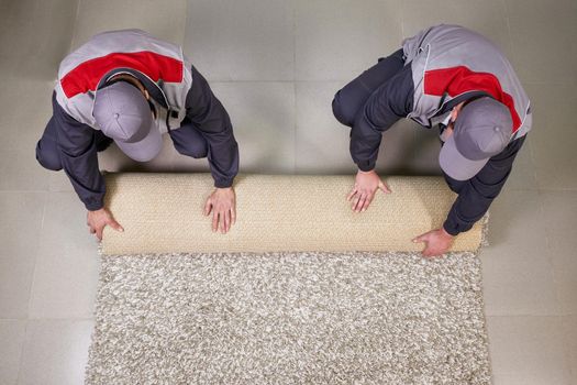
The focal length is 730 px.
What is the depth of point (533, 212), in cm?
325.5
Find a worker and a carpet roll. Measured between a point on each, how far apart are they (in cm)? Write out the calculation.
Worker: at (448, 105), depth ~ 243.1 cm
Carpet roll: at (273, 216), depth ~ 288.8 cm
Offset in the image plane ~ 70.5 cm
Depth offset = 288.8 - 243.1 = 45.7 cm
Straight-line distance = sqrt(offset in the image plane**2 + depth offset**2) = sqrt(70.5**2 + 45.7**2) = 84.0 cm
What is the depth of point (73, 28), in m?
3.548
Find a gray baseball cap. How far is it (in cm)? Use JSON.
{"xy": [476, 138], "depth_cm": 220.6}
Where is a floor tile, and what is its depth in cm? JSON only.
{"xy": [518, 259], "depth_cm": 316.8}
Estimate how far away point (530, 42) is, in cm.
358.3
